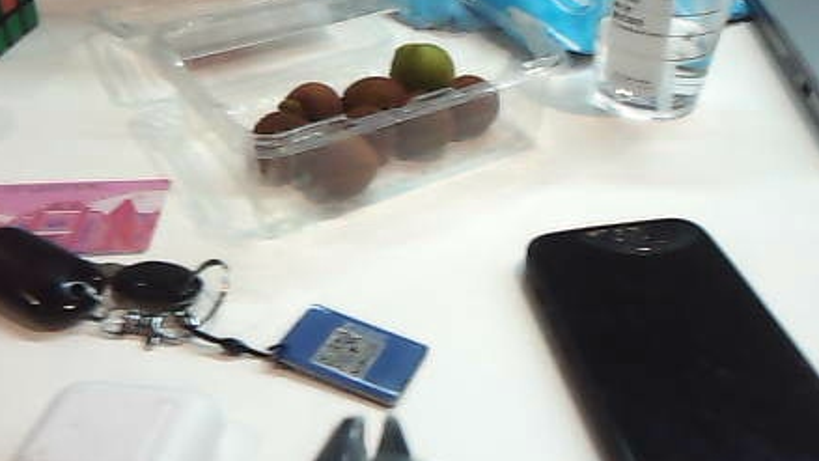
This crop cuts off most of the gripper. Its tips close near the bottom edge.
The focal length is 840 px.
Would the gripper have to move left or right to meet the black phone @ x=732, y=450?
right

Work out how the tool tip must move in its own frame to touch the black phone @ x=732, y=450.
right by 9.6 cm; down by 14.3 cm; forward by 11.9 cm

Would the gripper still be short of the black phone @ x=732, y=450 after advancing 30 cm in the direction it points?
no

